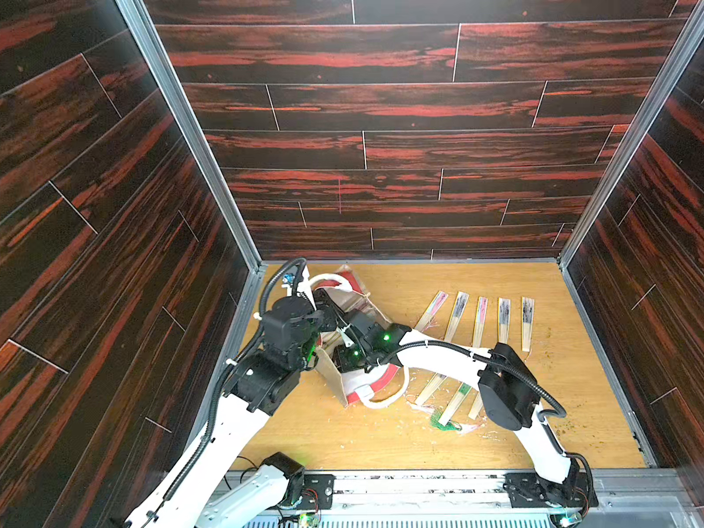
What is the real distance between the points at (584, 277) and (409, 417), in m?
0.79
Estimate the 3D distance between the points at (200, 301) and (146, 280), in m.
0.21
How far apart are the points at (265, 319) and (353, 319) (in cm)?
23.7
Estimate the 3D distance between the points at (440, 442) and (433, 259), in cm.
66.4
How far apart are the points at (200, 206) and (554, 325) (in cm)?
114.0
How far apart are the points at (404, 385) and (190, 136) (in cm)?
87.6
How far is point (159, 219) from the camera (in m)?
0.76
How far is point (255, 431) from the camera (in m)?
0.47
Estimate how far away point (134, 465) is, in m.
0.68
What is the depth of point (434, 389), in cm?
89.4
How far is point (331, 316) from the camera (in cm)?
60.1
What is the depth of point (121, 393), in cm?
64.9
